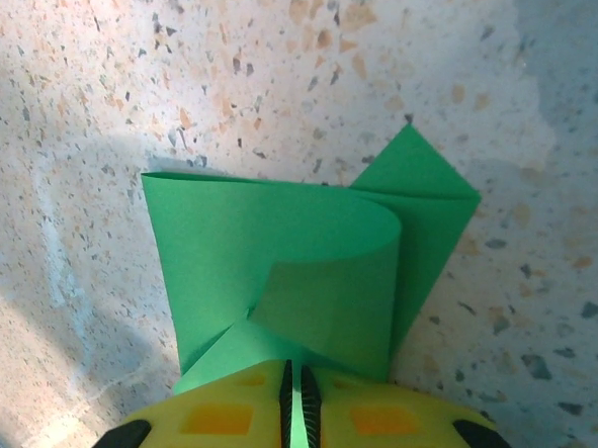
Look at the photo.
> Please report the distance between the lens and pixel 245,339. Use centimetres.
Depth: 9.9 centimetres.
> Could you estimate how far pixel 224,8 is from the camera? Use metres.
I'd estimate 0.072 metres.
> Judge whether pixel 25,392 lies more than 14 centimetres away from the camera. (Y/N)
Y
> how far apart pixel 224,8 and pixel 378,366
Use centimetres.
roughly 7.3 centimetres
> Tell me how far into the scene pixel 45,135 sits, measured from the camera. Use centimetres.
Approximately 12.6 centimetres.
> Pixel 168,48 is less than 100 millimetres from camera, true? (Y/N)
Y
